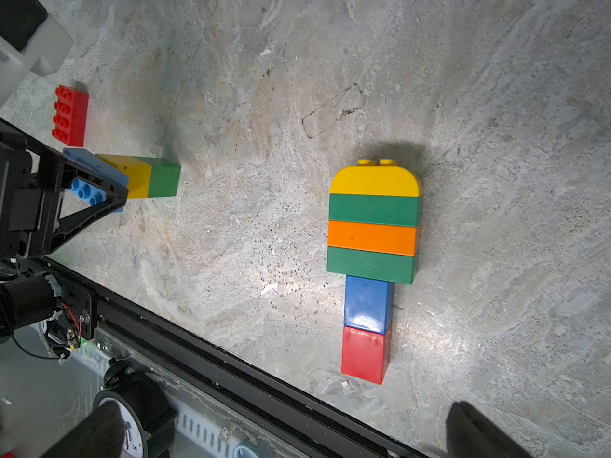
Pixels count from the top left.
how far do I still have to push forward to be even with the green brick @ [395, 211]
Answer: 14.9 centimetres
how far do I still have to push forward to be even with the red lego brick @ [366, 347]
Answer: 12.7 centimetres
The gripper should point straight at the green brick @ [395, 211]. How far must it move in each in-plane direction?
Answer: right 7.9 centimetres, then up 0.1 centimetres
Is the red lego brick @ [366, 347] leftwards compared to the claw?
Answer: no
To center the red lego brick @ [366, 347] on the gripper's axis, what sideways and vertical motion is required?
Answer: right 6.5 centimetres, then down 9.5 centimetres
